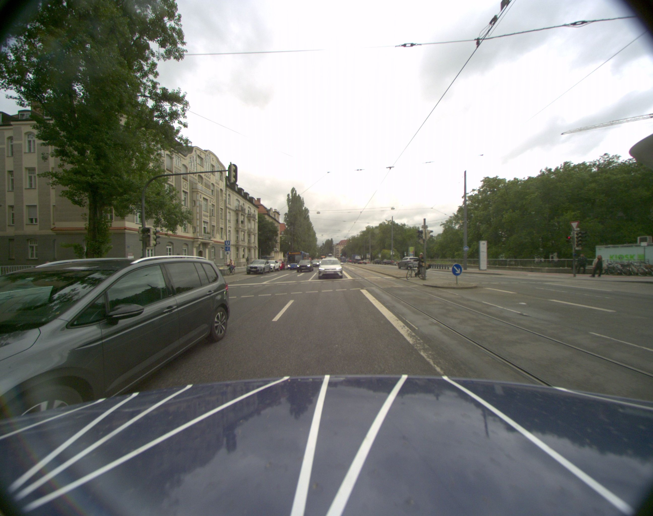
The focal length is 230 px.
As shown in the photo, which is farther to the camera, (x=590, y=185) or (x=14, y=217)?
(x=590, y=185)

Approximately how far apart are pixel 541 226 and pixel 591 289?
4554 centimetres

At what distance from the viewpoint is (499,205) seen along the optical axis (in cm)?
5420

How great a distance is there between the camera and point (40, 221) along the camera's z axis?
2420cm

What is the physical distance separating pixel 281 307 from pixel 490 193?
7315 centimetres

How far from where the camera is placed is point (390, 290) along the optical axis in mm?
10955

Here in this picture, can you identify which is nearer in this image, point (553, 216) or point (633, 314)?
point (633, 314)

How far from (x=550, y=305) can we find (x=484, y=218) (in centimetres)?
6338

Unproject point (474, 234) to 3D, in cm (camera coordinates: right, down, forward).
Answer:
(3970, -691, 6195)

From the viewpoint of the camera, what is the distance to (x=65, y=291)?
2524 millimetres

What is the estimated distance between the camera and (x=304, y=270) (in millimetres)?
27149

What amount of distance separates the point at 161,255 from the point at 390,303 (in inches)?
1184

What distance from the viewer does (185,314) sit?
11.3 ft

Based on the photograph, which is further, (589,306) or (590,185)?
(590,185)

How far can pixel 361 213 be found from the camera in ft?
67.7

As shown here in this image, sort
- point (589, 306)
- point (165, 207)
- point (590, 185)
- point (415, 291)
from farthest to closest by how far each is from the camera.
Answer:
point (590, 185) → point (165, 207) → point (415, 291) → point (589, 306)

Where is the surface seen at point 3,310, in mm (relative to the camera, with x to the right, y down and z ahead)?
(-7359, 1137, 5208)

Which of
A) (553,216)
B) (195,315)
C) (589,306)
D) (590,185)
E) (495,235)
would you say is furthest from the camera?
(495,235)

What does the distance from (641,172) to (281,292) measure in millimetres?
67339

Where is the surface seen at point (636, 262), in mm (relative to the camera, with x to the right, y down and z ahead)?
(28267, 190, 20972)

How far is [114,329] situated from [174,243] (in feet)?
110

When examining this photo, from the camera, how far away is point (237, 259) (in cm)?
5018

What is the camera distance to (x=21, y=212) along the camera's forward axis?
24141 mm
